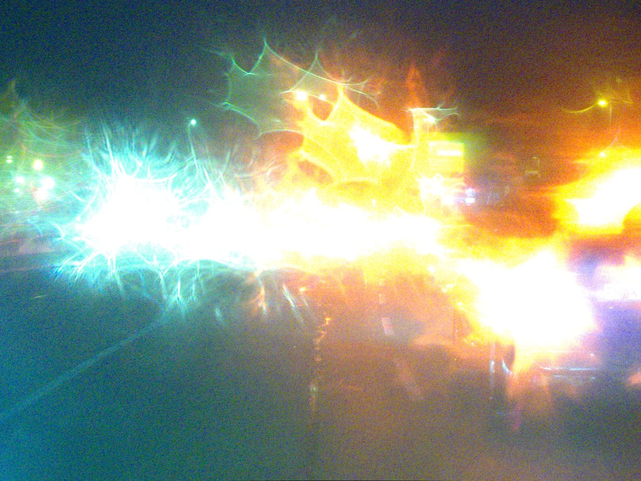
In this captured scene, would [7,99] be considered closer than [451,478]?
No

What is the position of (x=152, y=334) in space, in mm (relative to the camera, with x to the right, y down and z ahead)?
(-2118, 1179, 17375)

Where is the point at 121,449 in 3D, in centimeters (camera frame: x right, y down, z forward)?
(-127, 132, 874)

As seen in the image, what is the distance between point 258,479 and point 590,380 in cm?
254

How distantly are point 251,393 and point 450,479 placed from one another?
3742 mm

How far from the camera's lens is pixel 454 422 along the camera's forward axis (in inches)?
393

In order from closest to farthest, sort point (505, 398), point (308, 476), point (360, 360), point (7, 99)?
point (308, 476) < point (505, 398) < point (360, 360) < point (7, 99)

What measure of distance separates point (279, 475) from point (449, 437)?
2.00 meters

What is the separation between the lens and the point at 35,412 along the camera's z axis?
1032 centimetres

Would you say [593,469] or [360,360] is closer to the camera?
[593,469]

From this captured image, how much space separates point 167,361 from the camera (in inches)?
533

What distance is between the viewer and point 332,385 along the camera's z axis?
12.4m

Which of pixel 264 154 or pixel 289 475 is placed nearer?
pixel 289 475

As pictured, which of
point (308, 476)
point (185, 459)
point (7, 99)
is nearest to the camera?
point (308, 476)

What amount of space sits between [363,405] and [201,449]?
93.3 inches

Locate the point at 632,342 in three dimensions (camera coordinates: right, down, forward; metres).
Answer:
(2.09, 0.68, 9.18)

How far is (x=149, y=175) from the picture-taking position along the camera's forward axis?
174ft

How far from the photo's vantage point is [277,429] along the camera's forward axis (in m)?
9.61

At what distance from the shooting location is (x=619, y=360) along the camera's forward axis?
918 centimetres

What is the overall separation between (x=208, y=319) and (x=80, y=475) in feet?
35.1

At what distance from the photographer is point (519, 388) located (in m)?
9.30

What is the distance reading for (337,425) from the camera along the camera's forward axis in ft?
32.6

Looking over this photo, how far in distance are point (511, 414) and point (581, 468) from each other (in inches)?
23.2
